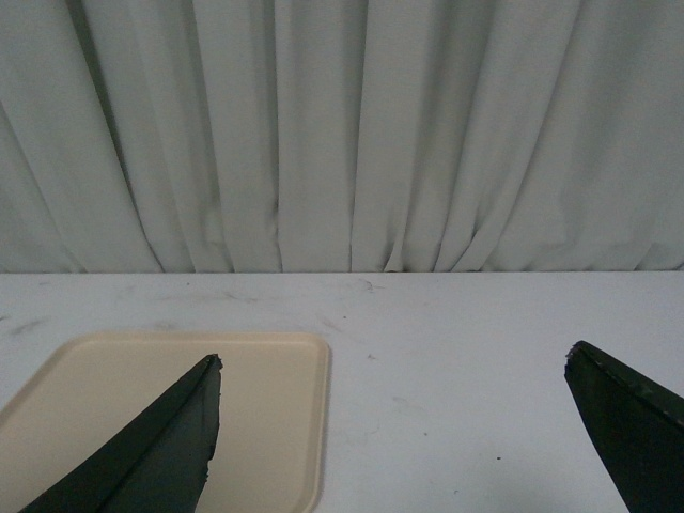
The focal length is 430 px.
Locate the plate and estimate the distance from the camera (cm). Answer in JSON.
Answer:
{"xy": [262, 370], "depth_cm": 45.5}

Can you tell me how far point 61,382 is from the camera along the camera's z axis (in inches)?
17.31

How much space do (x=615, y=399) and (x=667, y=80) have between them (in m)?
0.526

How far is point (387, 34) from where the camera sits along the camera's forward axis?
0.425m

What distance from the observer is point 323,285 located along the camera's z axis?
0.603m

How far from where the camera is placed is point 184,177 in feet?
1.698

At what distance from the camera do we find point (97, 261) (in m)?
0.616

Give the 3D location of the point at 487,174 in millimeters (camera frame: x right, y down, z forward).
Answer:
(177, -106, 519)

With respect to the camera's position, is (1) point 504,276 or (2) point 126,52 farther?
(1) point 504,276

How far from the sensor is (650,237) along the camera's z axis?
0.582 m

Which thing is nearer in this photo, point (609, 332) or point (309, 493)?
point (309, 493)

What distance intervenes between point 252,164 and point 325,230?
13.2cm

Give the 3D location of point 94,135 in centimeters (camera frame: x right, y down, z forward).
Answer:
(-28.6, -14.6, 48.7)

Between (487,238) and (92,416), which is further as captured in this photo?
(487,238)

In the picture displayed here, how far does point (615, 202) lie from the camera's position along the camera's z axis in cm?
54.6

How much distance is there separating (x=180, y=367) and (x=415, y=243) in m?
0.339

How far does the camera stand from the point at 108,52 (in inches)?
17.65

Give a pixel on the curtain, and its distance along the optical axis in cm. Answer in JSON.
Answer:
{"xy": [343, 129], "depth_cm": 49.3}

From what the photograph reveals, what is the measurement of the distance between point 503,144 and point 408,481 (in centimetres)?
37.3
